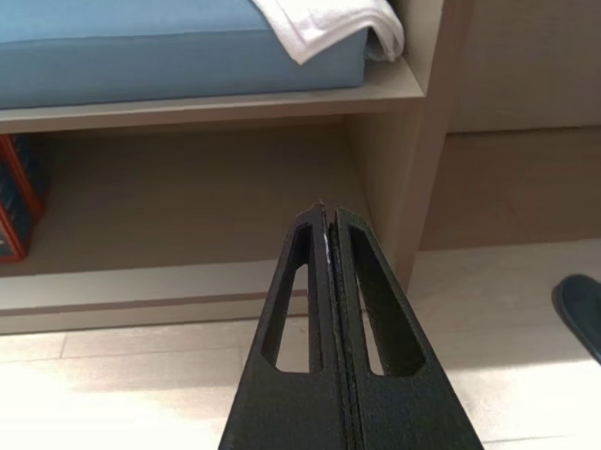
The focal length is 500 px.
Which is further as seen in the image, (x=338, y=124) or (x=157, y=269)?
(x=338, y=124)

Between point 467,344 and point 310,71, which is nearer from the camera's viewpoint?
point 310,71

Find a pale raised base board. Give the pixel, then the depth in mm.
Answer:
(97,280), 860 mm

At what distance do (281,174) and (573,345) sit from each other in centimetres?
63.0

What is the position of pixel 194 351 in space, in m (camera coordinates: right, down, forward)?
(-0.182, 0.216, 0.845)

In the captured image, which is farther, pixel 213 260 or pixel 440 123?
pixel 213 260

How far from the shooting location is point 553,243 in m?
1.03

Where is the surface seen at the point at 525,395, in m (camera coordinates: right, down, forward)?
(0.357, 0.271, 0.793)

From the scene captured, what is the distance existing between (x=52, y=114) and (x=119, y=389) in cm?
44.4

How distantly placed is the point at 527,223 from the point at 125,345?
0.83m

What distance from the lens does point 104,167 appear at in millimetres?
1078

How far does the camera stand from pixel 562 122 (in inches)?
50.94

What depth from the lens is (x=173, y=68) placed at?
1.937ft

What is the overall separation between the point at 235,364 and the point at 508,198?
2.304 ft

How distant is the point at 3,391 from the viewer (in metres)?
0.79

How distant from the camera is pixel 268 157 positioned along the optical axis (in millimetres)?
1102

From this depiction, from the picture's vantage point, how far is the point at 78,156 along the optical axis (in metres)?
1.10

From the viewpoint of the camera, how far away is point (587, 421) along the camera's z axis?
762 mm
